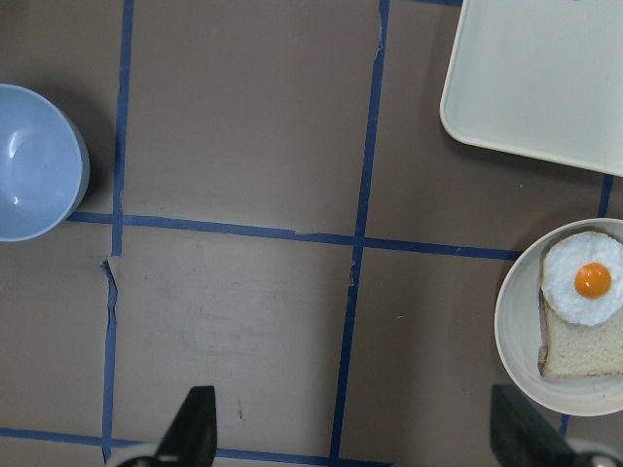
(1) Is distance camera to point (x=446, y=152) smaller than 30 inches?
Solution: Yep.
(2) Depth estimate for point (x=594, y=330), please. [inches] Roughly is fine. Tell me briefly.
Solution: Point (x=594, y=330) lies at roughly 18 inches from the camera.
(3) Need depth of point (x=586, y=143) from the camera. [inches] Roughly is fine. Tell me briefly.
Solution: From where the picture was taken, point (x=586, y=143) is about 17 inches away.
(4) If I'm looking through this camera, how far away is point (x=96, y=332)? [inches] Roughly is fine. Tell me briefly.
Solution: Along the camera's viewing axis, point (x=96, y=332) is 18 inches out.
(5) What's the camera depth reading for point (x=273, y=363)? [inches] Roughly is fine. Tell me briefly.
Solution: From the viewpoint of this photo, point (x=273, y=363) is 18 inches away.
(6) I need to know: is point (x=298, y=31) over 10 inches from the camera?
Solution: Yep.
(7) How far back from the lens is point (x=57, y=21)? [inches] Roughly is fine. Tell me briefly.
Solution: Point (x=57, y=21) has a depth from the camera of 17 inches.
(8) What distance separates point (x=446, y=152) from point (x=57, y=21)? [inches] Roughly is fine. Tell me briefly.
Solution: The real-world distance between point (x=446, y=152) and point (x=57, y=21) is approximately 15 inches.
